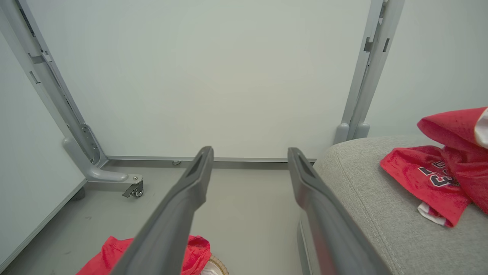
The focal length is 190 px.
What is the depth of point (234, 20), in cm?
50.1
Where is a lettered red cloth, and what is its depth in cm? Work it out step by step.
Pixel: (441, 174)
Edges: (434, 115), (434, 221)
Apparent size = 221 − 115 = 106 px
Physical size ≈ 13.1 cm
Depth = focal length × physical size ÷ apparent size = 190 × 13.1 ÷ 106 = 23.5 cm
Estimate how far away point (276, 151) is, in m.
0.730
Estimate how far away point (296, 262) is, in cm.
50.0
